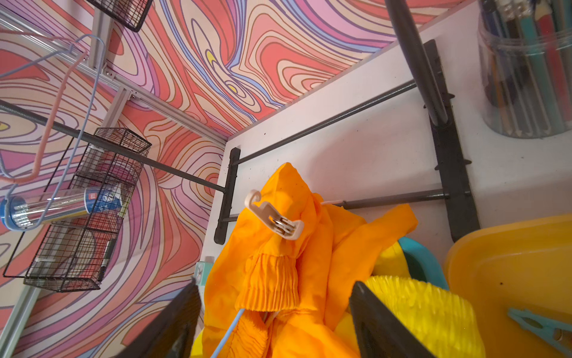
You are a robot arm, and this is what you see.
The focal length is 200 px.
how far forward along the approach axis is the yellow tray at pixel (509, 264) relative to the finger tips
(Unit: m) 0.093 m
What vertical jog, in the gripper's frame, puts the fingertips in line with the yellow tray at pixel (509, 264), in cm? Down 8.3 cm
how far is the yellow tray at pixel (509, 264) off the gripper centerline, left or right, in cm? Right 24.8 cm
